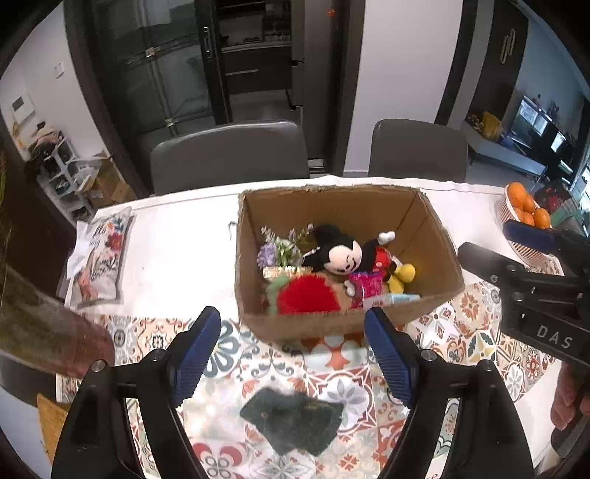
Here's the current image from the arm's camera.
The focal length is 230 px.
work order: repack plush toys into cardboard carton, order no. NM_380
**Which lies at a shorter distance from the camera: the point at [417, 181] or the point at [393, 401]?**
The point at [393, 401]

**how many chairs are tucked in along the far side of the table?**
there are two chairs along the far side.

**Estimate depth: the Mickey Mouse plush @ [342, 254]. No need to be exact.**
Approx. 0.31 metres

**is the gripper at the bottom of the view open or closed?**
it's open

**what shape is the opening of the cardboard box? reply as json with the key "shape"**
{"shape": "rectangular"}

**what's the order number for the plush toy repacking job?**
the order number is NM_380.

